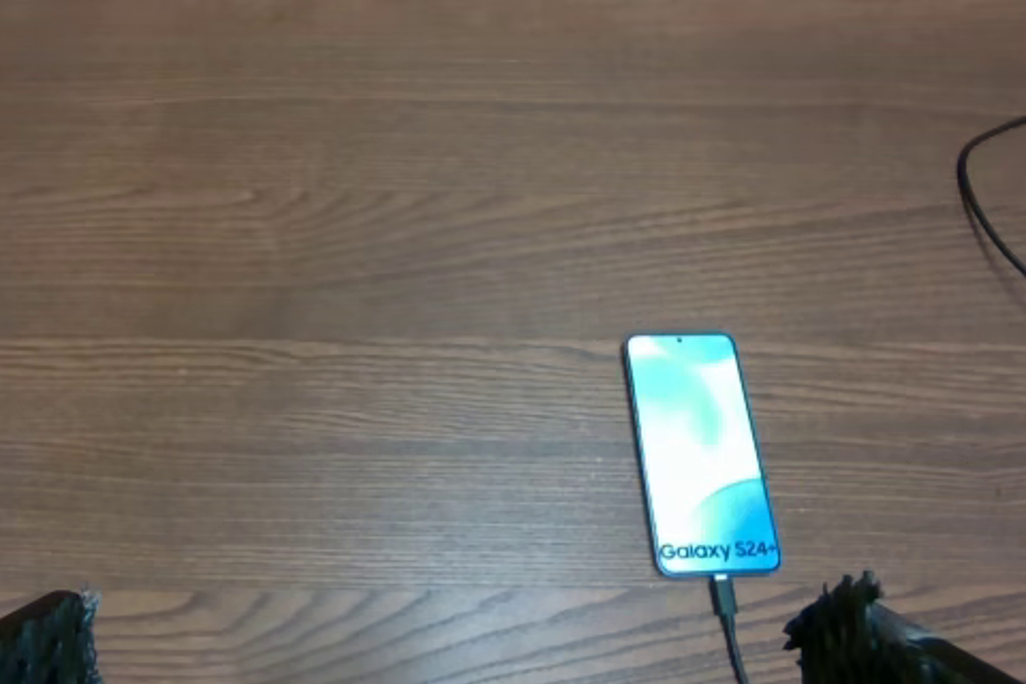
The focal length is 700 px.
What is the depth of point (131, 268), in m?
0.484
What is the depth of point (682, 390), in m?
0.454
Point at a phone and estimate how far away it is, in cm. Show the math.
Pixel: (714, 537)
Endpoints: (679, 333), (721, 573)
Size in pixels = √((721 - 679)² + (573 - 333)²) = 244 px
Actual size ≈ 15.7 cm
Depth = focal length · actual size / size in pixels = 700 · 15.7 / 244 = 45.0 cm
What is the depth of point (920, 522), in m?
0.438
